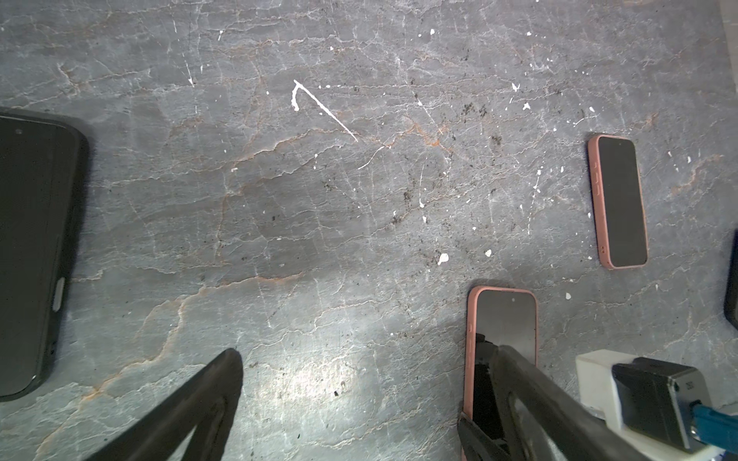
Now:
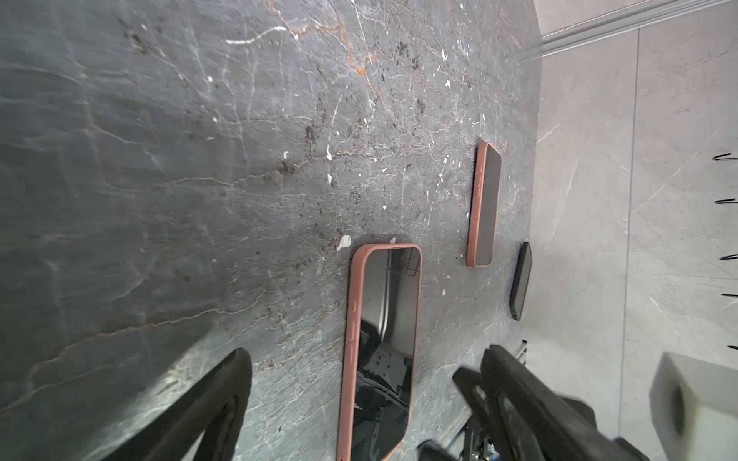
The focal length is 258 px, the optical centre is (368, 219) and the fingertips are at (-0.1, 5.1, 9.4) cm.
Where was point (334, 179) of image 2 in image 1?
[428, 218]
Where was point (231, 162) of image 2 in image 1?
[368, 225]
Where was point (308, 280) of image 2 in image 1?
[421, 284]
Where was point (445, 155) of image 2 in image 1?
[538, 168]
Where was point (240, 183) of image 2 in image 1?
[374, 234]
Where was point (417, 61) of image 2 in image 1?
[485, 109]
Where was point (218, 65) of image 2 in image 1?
[356, 181]
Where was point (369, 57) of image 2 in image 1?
[440, 130]
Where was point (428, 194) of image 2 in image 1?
[523, 207]
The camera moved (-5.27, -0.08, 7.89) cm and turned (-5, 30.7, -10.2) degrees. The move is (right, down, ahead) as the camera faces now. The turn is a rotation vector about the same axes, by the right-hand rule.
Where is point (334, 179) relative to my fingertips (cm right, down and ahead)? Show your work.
Match in image 1: (428, 218)
Lens distortion: small
Corrected for the turn = (428, 218) rotated by (5, -30.7, 10.2) degrees = (288, 193)
Parallax in x = 288 - 334 = -46 px
Pixels from centre = 288 - 368 = -80 px
Depth = (focal length * move right - pixels from centre * move ahead) / parallax = (258 * (-5.27) - (-80) * 7.89) / (-46) = (-1359.66 - (-631.2)) / (-46) = -728.46 / (-46) = 15.8 cm
Right of the camera ~ -2.1 cm
Down from the camera ~ -2.3 cm
Offset = (right, down, depth) - fingertips = (-2.1, -2.3, 15.8) - (-0.1, 5.1, 9.4) = (-2.0, -7.4, 6.4) cm
If I closed now, would that point be between the fingertips? no
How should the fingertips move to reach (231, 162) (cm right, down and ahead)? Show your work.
Match in image 1: (368, 225)
Lens distortion: small, but non-square pixels can throw off triangulation
Estimated depth ~ 11.1 cm
Right of the camera ~ -5.9 cm
Down from the camera ~ -2.3 cm
Offset = (right, down, depth) - fingertips = (-5.9, -2.3, 11.1) - (-0.1, 5.1, 9.4) = (-5.8, -7.4, 1.7) cm
If I closed now, would that point be between the fingertips? no
